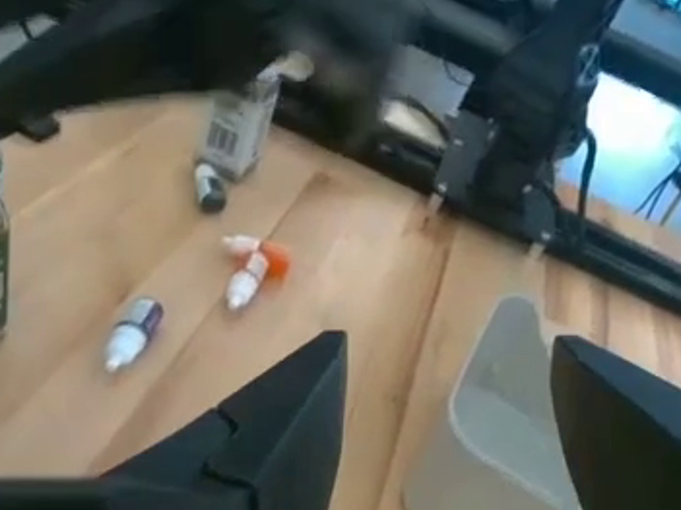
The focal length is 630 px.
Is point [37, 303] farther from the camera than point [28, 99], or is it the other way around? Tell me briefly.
point [37, 303]
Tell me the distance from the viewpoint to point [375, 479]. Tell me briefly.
I'd say 0.353 m.
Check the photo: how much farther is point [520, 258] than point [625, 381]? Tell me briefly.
Something like 0.501 m.
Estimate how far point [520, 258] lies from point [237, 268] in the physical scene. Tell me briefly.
Around 0.276 m, point to point.
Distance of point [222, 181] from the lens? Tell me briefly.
That's 0.502 m.
